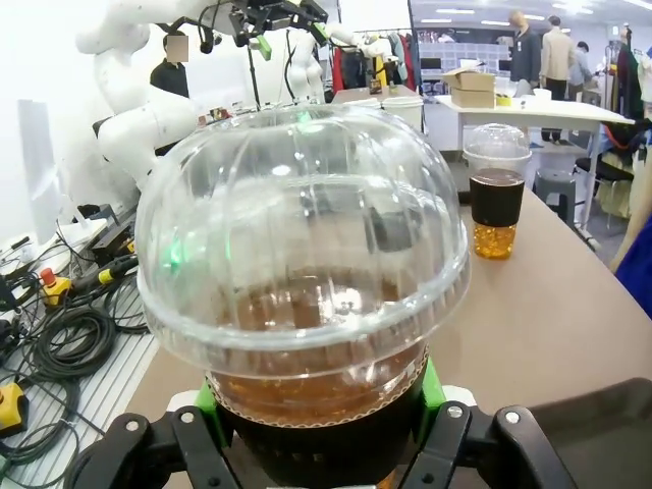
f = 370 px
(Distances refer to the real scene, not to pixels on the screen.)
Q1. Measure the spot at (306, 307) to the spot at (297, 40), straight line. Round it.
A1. About 254 cm, straight-line.

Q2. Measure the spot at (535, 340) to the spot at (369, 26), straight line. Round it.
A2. About 489 cm, straight-line.

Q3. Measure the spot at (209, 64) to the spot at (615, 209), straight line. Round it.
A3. About 319 cm, straight-line.

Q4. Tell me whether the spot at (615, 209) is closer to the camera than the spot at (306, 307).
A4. nope

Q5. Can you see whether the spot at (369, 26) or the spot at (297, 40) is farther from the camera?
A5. The spot at (369, 26) is further away.

